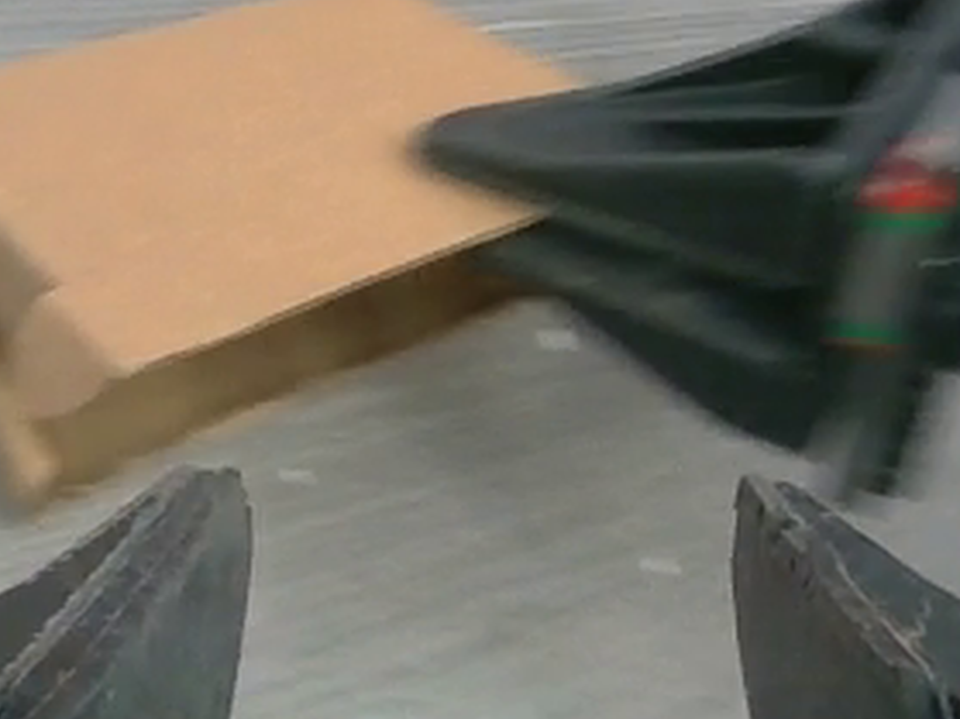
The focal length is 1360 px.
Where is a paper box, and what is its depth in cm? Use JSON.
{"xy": [146, 232], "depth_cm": 23.6}
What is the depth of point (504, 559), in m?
0.316
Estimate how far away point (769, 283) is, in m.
0.232
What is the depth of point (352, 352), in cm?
31.7
